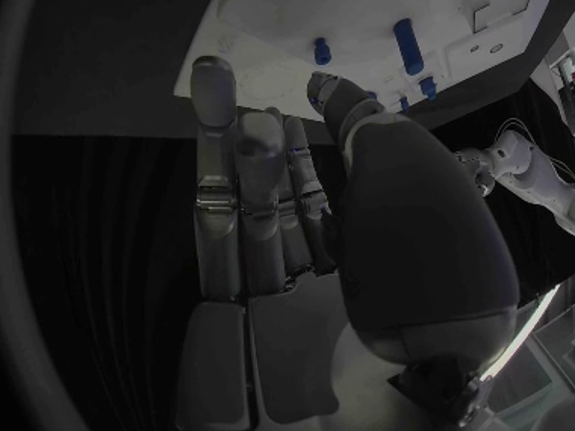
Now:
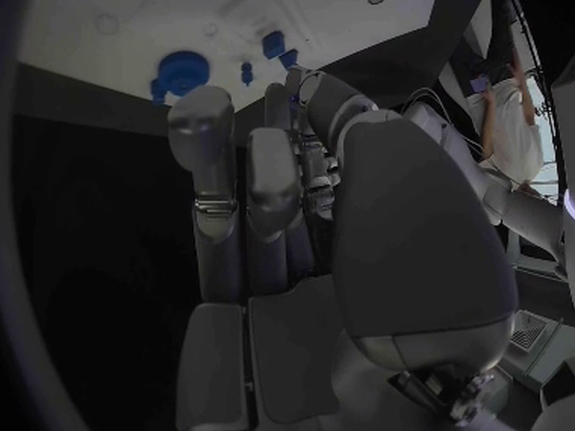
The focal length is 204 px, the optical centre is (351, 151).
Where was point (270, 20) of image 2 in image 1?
[428, 71]
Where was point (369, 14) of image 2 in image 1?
[488, 58]
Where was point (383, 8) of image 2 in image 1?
[498, 53]
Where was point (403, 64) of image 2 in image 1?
[502, 78]
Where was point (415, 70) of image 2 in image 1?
[510, 79]
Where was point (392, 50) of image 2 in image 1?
[497, 72]
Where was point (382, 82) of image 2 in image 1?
[484, 92]
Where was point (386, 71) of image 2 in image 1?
[489, 85]
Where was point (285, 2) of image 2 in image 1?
[440, 60]
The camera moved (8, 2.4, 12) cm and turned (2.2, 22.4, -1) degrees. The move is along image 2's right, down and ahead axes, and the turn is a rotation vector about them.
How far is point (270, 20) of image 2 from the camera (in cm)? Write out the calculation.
Match in image 1: (428, 71)
Lens distortion: too large to triangulate
Estimated depth ≈ 18.0 cm
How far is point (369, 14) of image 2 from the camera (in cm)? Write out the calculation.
Match in image 1: (488, 58)
Lens distortion: too large to triangulate
Estimated depth ≈ 22.2 cm
